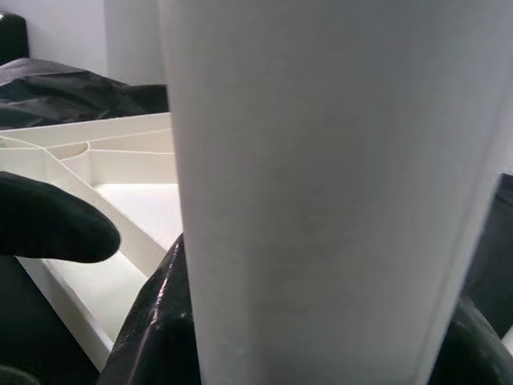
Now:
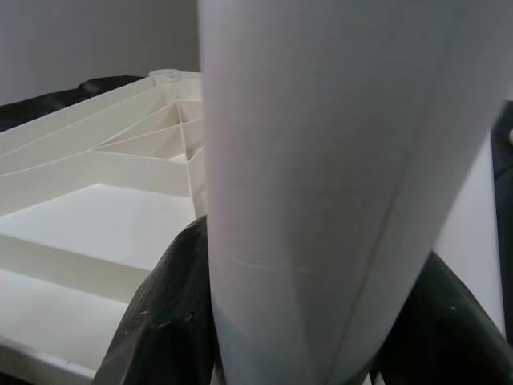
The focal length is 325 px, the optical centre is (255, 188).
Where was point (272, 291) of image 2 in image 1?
out of view
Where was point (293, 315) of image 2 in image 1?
out of view
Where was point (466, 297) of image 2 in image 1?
on the gripper
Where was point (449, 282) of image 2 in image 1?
on the gripper
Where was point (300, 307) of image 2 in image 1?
out of view
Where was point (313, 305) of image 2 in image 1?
out of view
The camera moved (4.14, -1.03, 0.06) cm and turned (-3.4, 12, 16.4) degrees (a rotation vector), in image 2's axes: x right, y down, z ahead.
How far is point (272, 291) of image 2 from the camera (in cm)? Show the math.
In image 1: out of view, so can't triangulate
Depth by eye ~ 5.2 cm
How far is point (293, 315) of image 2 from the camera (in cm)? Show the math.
In image 1: out of view, so can't triangulate
Depth by eye ~ 5.3 cm
